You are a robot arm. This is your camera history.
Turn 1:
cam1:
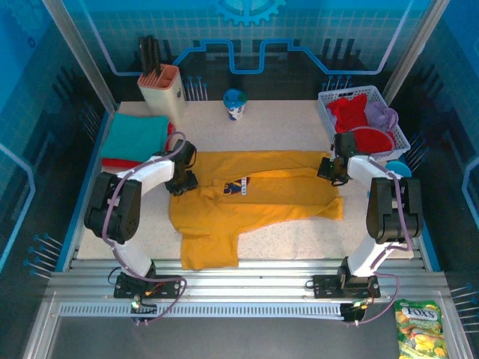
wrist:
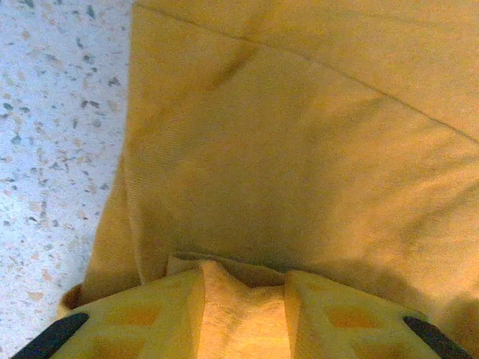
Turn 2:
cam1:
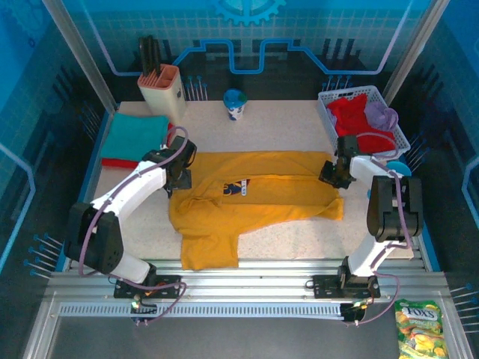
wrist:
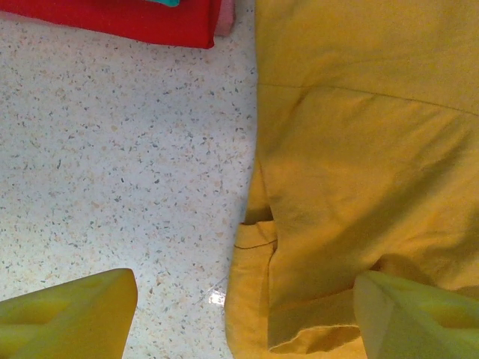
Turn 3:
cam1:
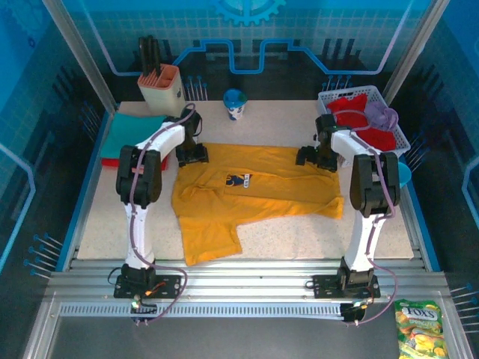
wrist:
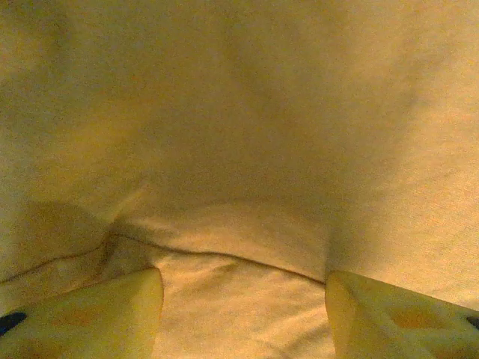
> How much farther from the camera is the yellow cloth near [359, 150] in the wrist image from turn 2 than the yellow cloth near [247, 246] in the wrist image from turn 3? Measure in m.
0.083
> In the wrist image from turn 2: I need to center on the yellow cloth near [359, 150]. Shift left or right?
right
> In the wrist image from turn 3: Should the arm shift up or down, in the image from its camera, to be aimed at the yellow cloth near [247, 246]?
up
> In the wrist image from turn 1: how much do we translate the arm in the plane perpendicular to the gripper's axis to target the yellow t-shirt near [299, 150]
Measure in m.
right: 0.017; up: 0.041
